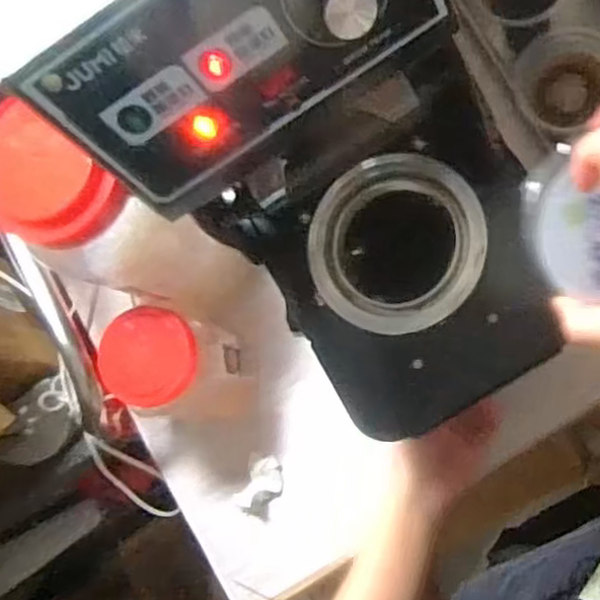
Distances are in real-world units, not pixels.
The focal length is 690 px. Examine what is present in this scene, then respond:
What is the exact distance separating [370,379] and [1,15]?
29.7 cm

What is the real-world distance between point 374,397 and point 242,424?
244mm

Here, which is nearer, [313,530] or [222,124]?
[222,124]

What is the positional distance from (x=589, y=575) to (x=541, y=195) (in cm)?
19.3

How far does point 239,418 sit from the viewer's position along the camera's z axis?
0.723m

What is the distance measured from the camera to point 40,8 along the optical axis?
0.378m

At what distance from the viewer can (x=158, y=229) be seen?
677 mm

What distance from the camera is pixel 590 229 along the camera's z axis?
0.339 metres

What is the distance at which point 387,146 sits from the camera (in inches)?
20.14

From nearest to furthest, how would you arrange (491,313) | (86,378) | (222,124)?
(222,124) → (491,313) → (86,378)

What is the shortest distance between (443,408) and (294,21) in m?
0.268

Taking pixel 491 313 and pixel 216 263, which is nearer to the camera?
pixel 491 313

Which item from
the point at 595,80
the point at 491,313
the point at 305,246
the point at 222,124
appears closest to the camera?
the point at 222,124

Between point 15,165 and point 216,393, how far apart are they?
262mm

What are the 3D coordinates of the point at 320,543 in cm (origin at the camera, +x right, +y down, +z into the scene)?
(2.3, 24.7, 68.5)

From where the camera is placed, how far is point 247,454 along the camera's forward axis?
0.715 metres

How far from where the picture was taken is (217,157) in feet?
1.398

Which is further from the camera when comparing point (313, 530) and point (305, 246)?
point (313, 530)

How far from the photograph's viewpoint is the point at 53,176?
612 mm

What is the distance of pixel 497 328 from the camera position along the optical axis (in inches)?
19.03

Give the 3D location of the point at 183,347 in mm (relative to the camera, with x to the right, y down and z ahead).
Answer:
(-95, 46, 645)

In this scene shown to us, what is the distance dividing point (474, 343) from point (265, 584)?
359 millimetres

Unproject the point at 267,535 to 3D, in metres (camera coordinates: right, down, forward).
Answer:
(-0.030, 0.239, 0.695)
